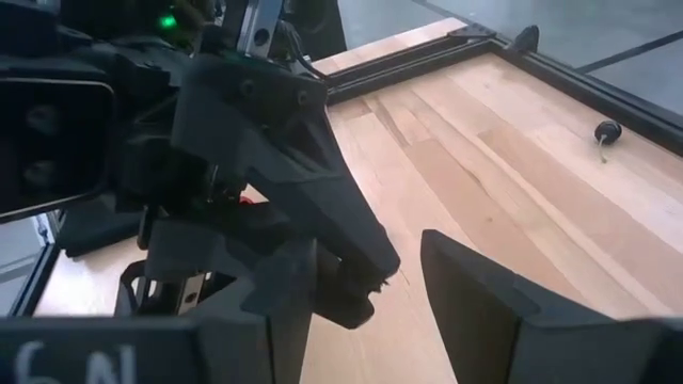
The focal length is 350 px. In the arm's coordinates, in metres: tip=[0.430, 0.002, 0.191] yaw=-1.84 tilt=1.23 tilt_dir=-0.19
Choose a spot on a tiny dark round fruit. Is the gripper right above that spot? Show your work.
Tiny dark round fruit: pixel (608, 131)
Where the gripper would land: (374, 250)
Error right in the picture ≈ 0.253 m
Error up in the picture ≈ 0.263 m
Picture right, in the arm's axes = (cos(yaw), sin(yaw)) = (cos(-1.84), sin(-1.84)) = (-0.266, -0.964)
Picture up, in the arm's axes = (-sin(yaw), cos(yaw)) = (0.964, -0.266)
Move = error right · picture right + error up · picture up = 0.253 · (-0.266, -0.964) + 0.263 · (0.964, -0.266) = (0.186, -0.314) m
New position = tip + move = (0.430, 0.002) + (0.186, -0.314) = (0.616, -0.312) m
Distance to move = √(0.186² + (-0.314)²) = 0.365 m
Lined up (within 0.02 m)? 0.365 ≥ 0.02, so no
